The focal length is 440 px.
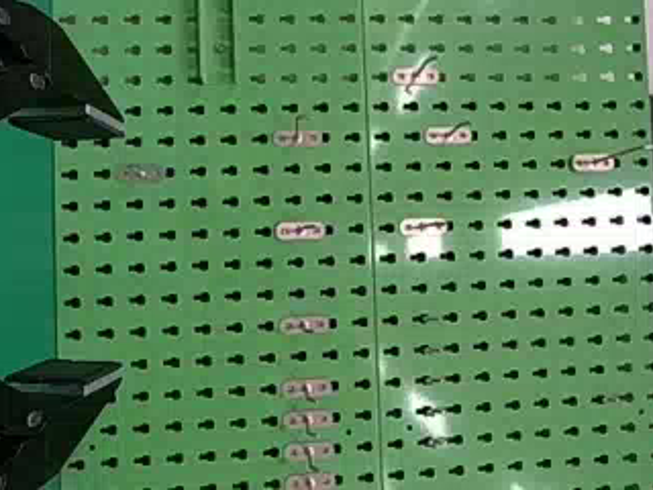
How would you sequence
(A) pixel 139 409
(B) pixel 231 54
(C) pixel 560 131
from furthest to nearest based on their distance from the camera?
(C) pixel 560 131, (B) pixel 231 54, (A) pixel 139 409

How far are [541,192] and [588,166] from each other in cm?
10.9

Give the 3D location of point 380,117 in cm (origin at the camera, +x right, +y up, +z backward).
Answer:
(10.1, 23.8, -82.8)

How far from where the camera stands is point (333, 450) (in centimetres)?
78.5

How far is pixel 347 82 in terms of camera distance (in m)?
0.82

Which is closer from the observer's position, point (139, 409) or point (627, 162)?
point (139, 409)

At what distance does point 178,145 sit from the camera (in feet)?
2.59

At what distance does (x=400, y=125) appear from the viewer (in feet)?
2.72

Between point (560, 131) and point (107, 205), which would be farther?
point (560, 131)

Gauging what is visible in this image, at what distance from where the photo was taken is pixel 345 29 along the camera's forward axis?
826 mm

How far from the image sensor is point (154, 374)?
759mm

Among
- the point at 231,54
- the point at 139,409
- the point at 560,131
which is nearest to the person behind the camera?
the point at 139,409

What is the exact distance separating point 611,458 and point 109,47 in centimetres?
118.8

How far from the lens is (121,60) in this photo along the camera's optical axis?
0.79 metres

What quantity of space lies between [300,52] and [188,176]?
1.018 feet

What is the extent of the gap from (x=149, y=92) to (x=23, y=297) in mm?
424

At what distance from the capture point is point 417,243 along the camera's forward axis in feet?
2.68

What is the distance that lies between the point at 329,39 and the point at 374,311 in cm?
50.9

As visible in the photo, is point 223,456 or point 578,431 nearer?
point 223,456

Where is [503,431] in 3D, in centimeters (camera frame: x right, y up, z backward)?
(32.1, -34.0, -80.4)

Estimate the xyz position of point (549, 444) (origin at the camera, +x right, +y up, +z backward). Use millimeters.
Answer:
(410, -365, -811)

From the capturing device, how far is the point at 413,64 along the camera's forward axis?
2.754 feet

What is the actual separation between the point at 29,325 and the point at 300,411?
0.50 meters
